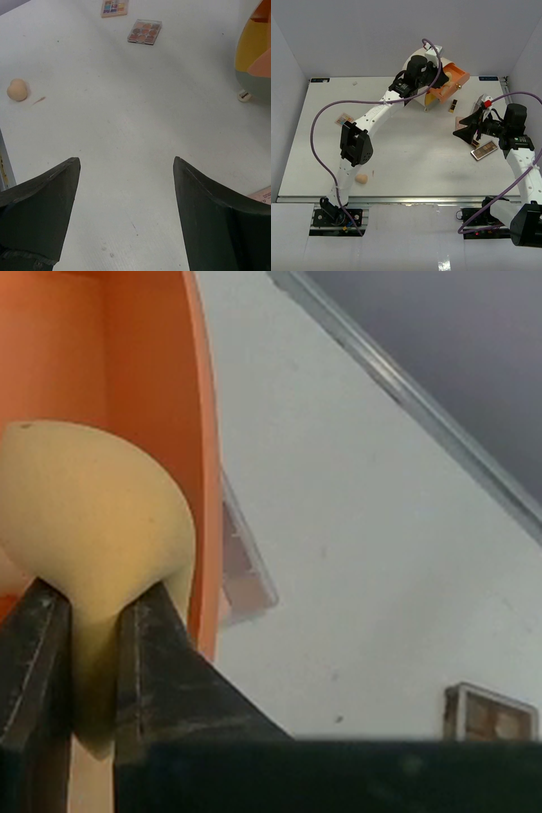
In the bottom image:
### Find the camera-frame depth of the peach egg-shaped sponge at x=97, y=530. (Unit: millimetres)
From where the picture was taken, the peach egg-shaped sponge at x=97, y=530 is about 136 mm away.

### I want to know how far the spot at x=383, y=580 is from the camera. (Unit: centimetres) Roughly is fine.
Measured from the camera, the spot at x=383, y=580 is 51 cm away.

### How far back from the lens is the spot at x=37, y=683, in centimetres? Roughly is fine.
The z-distance from the camera to the spot at x=37, y=683 is 10 cm.

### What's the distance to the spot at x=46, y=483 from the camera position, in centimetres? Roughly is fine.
The distance between the lens and the spot at x=46, y=483 is 14 cm.

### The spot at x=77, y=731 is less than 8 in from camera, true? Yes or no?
yes

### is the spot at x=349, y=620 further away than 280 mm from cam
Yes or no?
yes

